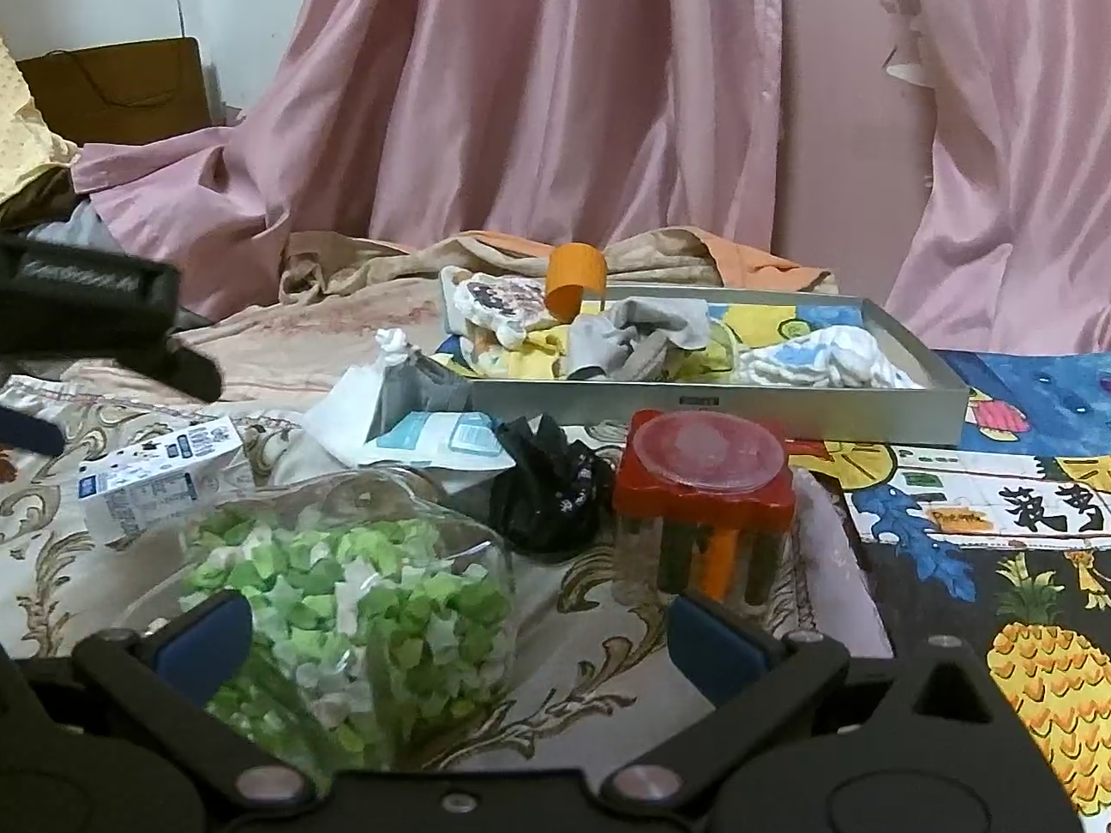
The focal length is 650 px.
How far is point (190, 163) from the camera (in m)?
0.643
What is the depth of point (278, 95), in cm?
61.6
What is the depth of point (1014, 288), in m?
0.422
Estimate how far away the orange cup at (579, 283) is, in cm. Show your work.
Physical span ≈ 4.1 cm
Edges: (545, 281), (606, 286)
Apparent span = √((606 − 545)² + (286 − 281)²) = 61 px
Depth = focal length × physical span / apparent span = 650 × 4.1 / 61 = 43.7 cm
